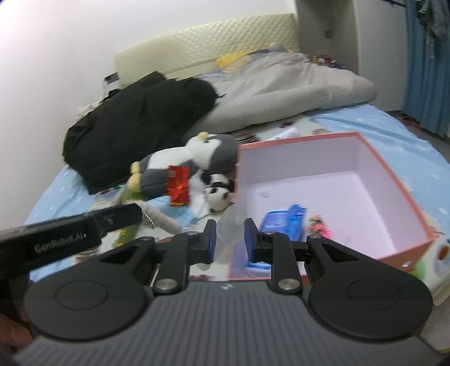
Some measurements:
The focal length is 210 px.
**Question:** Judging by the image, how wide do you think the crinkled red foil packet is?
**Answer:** 5.4 cm

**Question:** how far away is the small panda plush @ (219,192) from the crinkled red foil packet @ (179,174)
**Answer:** 12.1 cm

